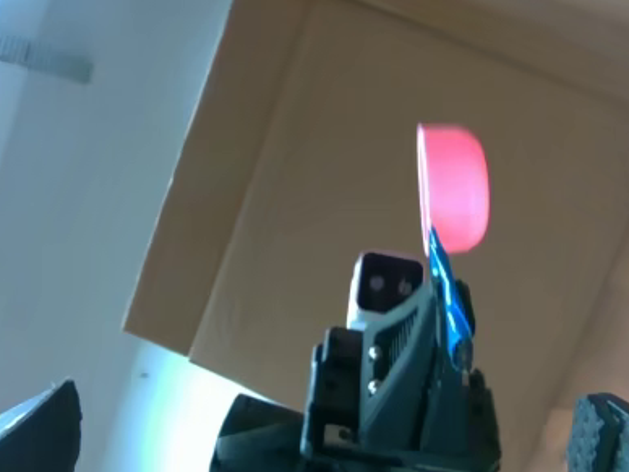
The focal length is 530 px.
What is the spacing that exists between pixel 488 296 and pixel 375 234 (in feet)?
0.68

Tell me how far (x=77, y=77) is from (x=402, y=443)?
245.9 centimetres

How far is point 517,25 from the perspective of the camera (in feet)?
2.62

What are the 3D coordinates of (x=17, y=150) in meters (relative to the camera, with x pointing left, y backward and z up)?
(1.318, -2.357, 0.382)

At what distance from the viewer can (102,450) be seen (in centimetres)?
240.6

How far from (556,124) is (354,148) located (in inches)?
12.56

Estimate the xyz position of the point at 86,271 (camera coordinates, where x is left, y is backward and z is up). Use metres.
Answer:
(1.004, -2.357, -0.157)

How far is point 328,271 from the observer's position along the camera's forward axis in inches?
34.71

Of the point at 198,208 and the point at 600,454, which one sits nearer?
the point at 600,454

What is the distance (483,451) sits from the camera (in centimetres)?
25.6

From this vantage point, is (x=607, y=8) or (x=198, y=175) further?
(x=198, y=175)

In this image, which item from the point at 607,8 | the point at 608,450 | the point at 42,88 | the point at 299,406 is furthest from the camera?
the point at 42,88

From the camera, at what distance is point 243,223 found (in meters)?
0.91

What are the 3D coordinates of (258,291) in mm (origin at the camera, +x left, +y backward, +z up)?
(95, -907, -94)

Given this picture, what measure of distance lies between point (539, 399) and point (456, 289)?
0.73 meters

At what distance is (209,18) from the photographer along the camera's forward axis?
87.52 inches

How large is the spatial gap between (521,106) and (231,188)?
1.614ft

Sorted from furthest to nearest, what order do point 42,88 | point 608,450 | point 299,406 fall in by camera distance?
point 42,88 > point 299,406 > point 608,450

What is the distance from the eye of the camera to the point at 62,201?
2.35 m

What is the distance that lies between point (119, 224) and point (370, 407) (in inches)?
88.97

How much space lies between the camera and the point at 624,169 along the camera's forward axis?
0.79 metres

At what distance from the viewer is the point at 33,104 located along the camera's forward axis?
2337mm

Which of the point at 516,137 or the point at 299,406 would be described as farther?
the point at 299,406
